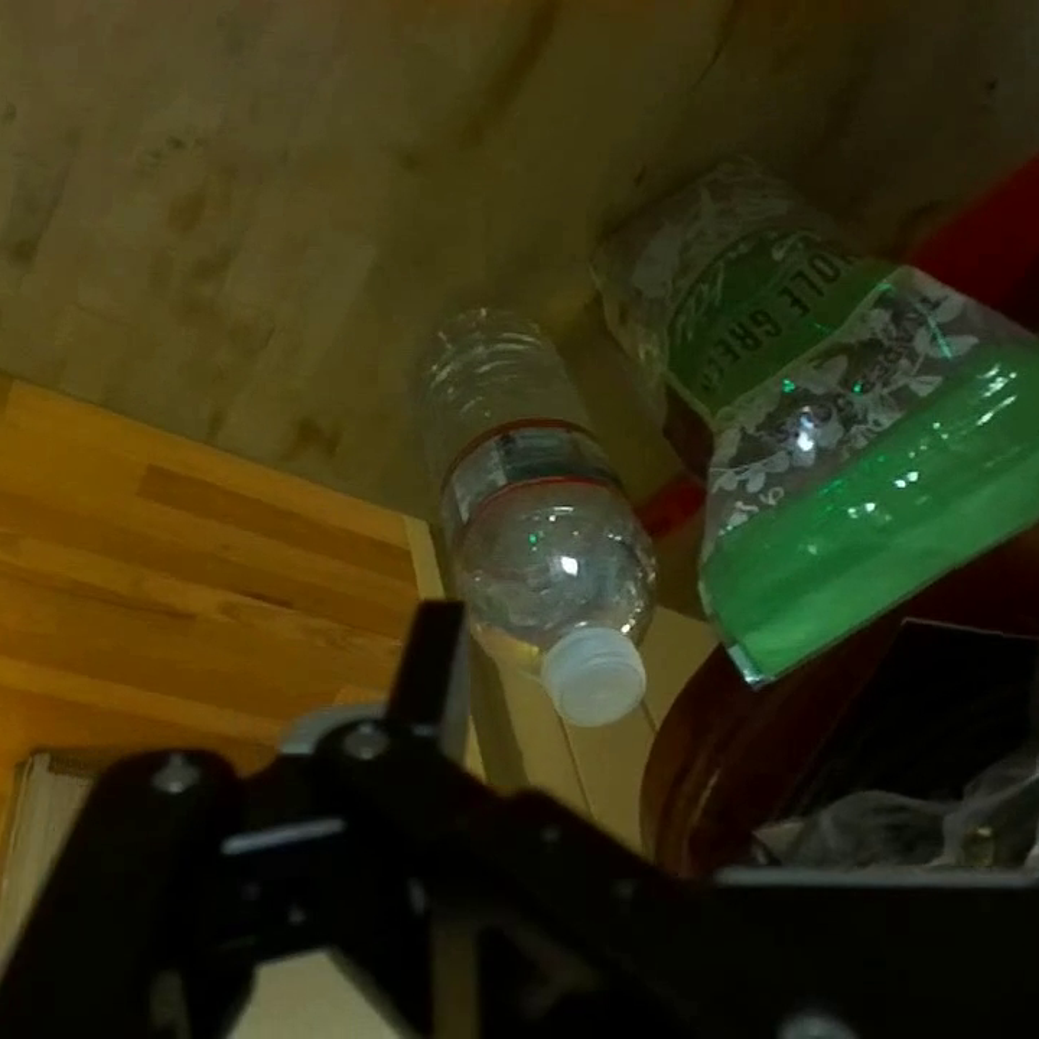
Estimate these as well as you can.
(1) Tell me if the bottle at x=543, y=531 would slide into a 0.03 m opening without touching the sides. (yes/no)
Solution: No.
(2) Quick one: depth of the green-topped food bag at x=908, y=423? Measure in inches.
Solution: 11.2 in.
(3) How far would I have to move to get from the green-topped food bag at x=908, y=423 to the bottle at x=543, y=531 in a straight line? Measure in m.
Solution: 0.107 m.
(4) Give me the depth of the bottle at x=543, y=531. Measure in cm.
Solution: 31.4 cm.
